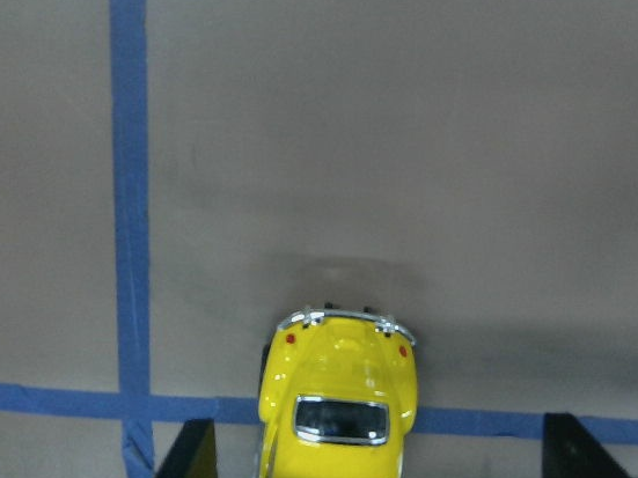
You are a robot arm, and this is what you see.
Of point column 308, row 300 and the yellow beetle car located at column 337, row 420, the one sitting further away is point column 308, row 300.
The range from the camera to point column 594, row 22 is 14.7 cm.
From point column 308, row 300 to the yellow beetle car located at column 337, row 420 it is 4.0 cm.
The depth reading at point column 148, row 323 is 17.4 cm.
